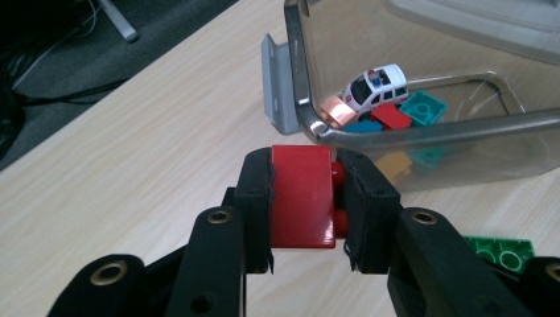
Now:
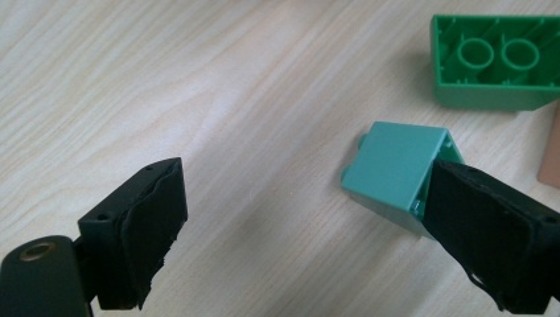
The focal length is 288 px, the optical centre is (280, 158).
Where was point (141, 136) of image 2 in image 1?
[291, 287]
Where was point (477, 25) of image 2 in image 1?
[482, 241]
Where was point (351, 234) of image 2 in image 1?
out of view
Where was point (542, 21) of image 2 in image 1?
[519, 242]
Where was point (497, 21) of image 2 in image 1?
[494, 241]
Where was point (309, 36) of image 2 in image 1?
hidden
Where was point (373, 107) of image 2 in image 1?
hidden
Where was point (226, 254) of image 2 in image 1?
out of view
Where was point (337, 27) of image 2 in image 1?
hidden
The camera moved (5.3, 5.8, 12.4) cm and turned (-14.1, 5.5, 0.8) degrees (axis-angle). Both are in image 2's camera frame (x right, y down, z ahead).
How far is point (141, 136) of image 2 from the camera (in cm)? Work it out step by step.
Same point in image 1: (291, 287)
Lens distortion: small
Corrected for the turn = (291, 287) rotated by (14.1, -5.5, -0.8) degrees = (265, 209)
Disparity in x = 265 - 141 = 124 px
Pixels from centre = 265 - 280 = -15 px
Depth = (focal length · move right - pixels from centre · move ahead) / disparity = (288 · 5.3 - (-15) · 12.4) / 124 = (1526.4 - (-186)) / 124 = 1712.4 / 124 = 13.8 cm
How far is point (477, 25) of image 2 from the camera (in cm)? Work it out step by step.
Same point in image 1: (482, 241)
Lens distortion: small
Corrected for the turn = (482, 241) rotated by (14.1, -5.5, -0.8) degrees = (438, 163)
Disparity in y = 163 - 25 = 138 px
Pixels from centre = 163 - 158 = 5 px
Depth = (focal length · move down - pixels from centre · move ahead) / disparity = (288 · 5.8 - 5 · 12.4) / 138 = (1670.4 - 62) / 138 = 1608.4 / 138 = 11.7 cm
